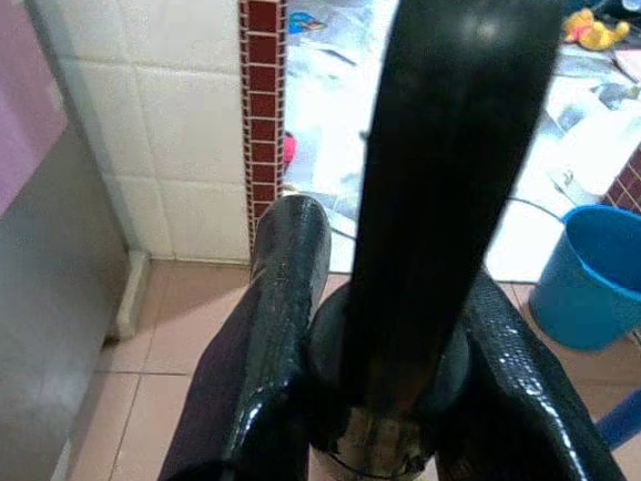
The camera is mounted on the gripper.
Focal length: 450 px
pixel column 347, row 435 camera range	6.7 centimetres
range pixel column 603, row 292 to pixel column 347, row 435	95.6 centimetres
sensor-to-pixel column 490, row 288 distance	7.3 centimetres
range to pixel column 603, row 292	85.2 centimetres
